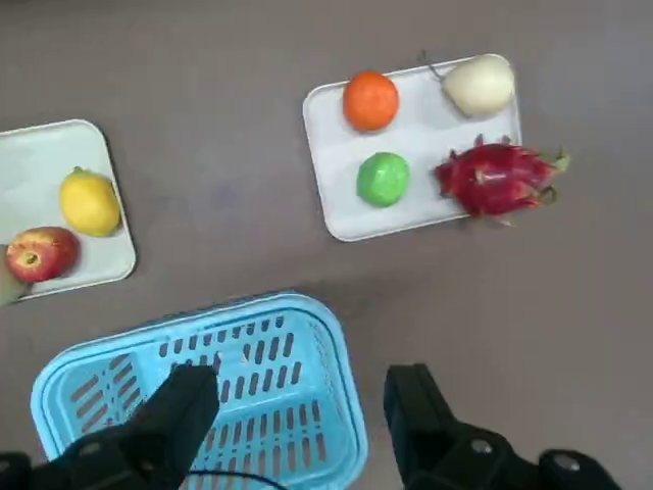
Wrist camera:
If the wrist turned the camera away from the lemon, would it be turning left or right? right
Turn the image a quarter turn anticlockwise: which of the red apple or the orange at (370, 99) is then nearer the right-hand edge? the red apple
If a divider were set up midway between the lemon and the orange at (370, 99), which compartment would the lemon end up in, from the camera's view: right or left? left
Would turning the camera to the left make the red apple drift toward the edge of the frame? no
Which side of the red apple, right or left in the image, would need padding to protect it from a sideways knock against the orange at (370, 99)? right
